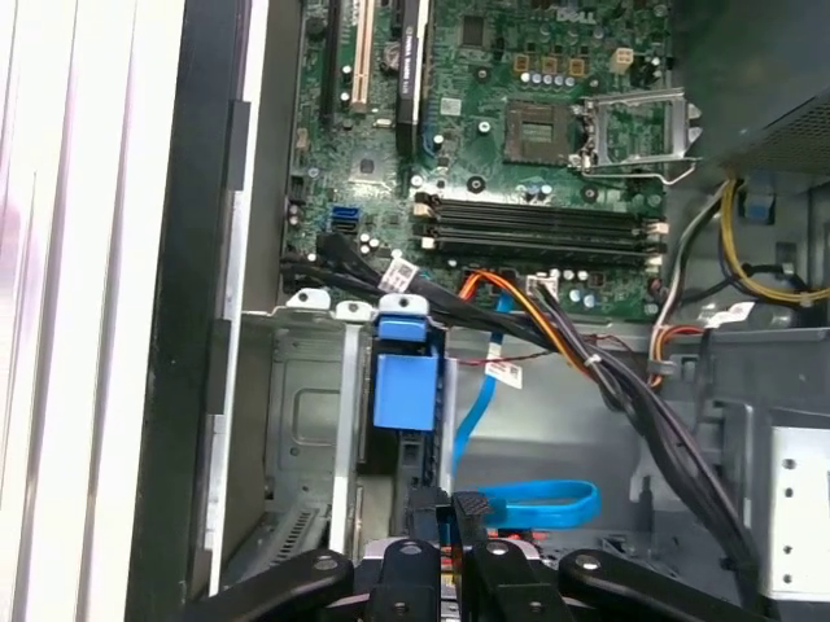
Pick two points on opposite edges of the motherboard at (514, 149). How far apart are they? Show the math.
Real size: about 22.7 cm
Endpoints: (296, 128), (654, 163)
Size in the image = sqrt((654 - 296)^2 + (163 - 128)^2) = 360 px
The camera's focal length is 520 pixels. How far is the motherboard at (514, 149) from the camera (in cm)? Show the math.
Depth = focal length * real size / size in the image = 520 * 22.7 / 360 = 32.8 cm
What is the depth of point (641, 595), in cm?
9.7
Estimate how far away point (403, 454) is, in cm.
18.8
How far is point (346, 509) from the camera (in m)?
0.185
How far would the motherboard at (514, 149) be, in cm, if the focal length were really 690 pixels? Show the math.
Depth = focal length * real size / size in the image = 690 * 22.7 / 360 = 43.5 cm
